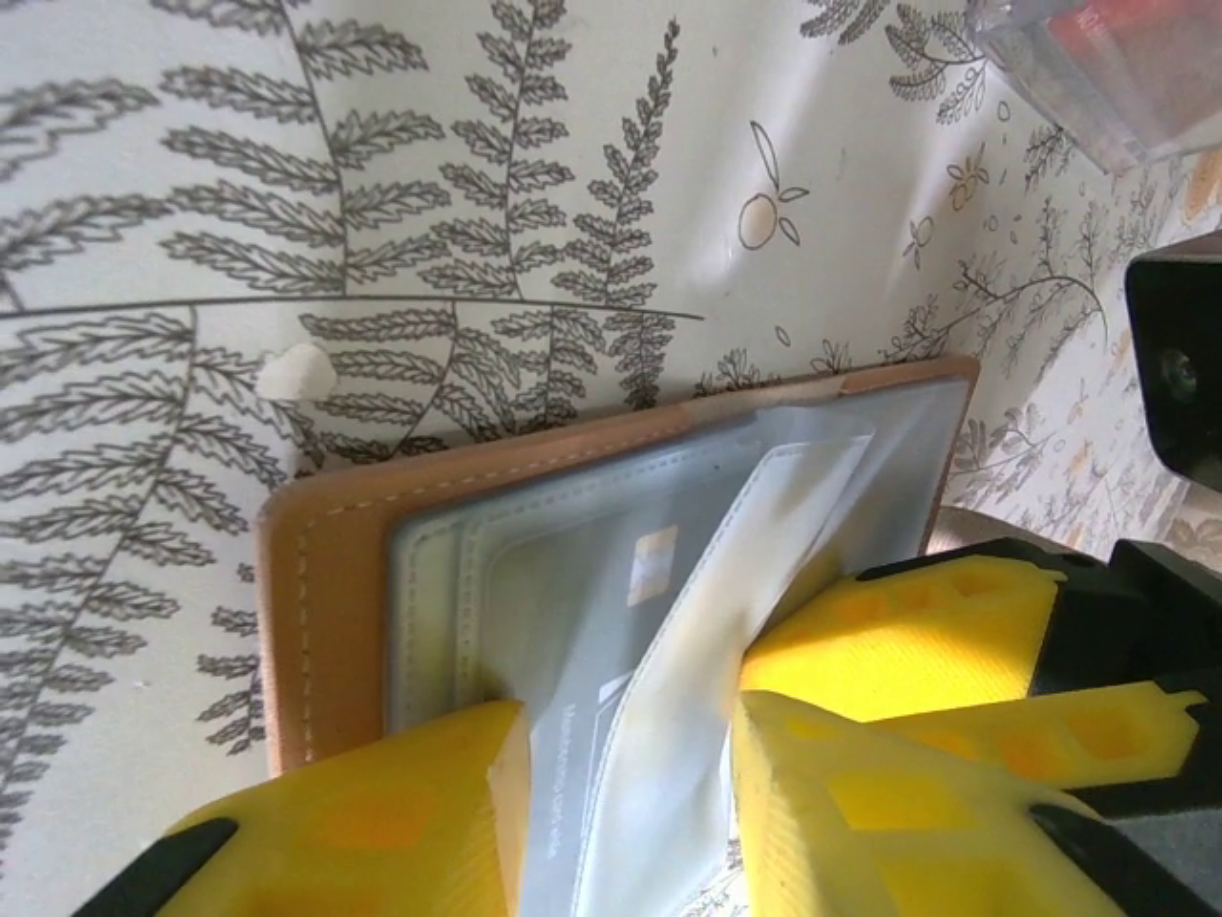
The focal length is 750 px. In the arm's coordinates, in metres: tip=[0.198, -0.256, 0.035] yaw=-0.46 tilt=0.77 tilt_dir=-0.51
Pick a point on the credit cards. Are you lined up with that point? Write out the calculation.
Credit cards: pixel (640, 574)
Spot straight below the gripper: (555, 671)
Gap right in the image ≈ 0.017 m
Gap up in the image ≈ 0.008 m
Image right, in the arm's axes = (cos(yaw), sin(yaw)) = (cos(-0.46), sin(-0.46)) = (0.896, -0.444)
Image up, in the arm's axes = (-sin(yaw), cos(yaw)) = (0.444, 0.896)
Move = gap right × image right + gap up × image up = 0.017 × (0.896, -0.444) + 0.008 × (0.444, 0.896) = (0.019, 0.000) m
Target = tip + move = (0.198, -0.256) + (0.019, 0.000) = (0.217, -0.256) m
Distance to move = √(0.019² + 0.000²) = 0.019 m
Lined up (within 0.02 m)? 0.019 < 0.02, so yes
